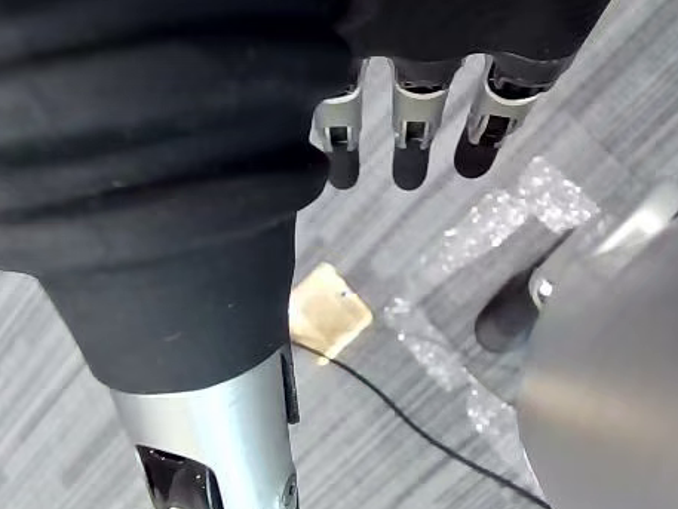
How far off is the point at (x=297, y=434) from whoever took this picture? Use inches. Tell me briefly.
Approximately 25.7 in.
How far off is the point at (x=601, y=149) from whoever took this picture? Use inches. Tell me briefly.
Approximately 22.9 in.
How far off is the point at (x=17, y=303) from whoever took this picture? Use inches. Tell me briefly.
Approximately 32.9 in.
How far off is the point at (x=14, y=491) from whoever took this picture? Use inches. Tell me briefly.
Approximately 32.0 in.
How far off is the point at (x=505, y=192) from whoever took this picture? Use inches. Tell me briefly.
Approximately 23.0 in.
How far off is the point at (x=195, y=343) from whoever took this picture? Use inches. Tell me briefly.
Approximately 2.4 in.
depth from camera for the point at (x=393, y=205)
Use inches. Tell me briefly.
Looks like 24.7 in.
